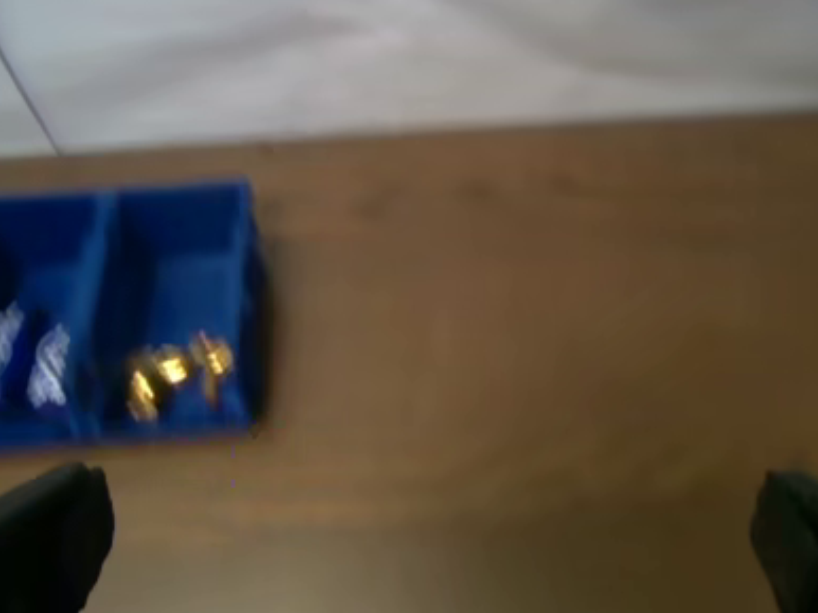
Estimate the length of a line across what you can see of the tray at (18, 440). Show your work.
Actual size ≈ 17.0 cm
Edge pixels: (4, 196), (18, 446)
Apparent size = √((18 - 4)² + (446 - 196)²) = 250 px
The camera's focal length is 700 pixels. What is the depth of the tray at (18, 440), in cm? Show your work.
Distance from the camera = focal length · actual size / apparent size = 700 · 17.0 / 250 = 47.6 cm
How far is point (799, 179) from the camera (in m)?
0.621
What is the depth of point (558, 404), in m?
0.483
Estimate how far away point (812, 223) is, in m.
0.590
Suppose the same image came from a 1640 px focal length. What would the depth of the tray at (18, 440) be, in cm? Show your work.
Distance from the camera = focal length · actual size / apparent size = 1640 · 17.0 / 250 = 111.5 cm
